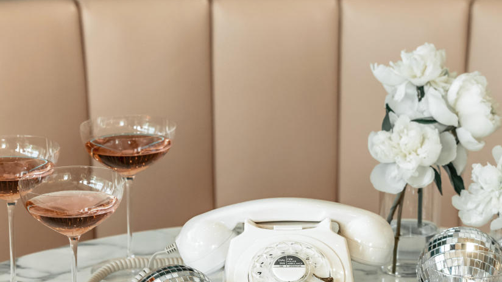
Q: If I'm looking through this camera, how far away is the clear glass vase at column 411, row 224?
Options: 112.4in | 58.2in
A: 58.2in
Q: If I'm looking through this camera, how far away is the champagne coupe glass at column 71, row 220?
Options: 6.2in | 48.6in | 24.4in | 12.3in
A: 48.6in
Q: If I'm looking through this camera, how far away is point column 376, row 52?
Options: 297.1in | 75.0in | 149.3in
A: 75.0in
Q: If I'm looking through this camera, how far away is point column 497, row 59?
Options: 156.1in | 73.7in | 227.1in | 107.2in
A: 73.7in
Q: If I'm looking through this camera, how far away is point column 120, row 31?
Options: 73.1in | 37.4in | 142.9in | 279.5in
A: 73.1in
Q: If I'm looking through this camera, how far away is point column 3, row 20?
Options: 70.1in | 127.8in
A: 70.1in
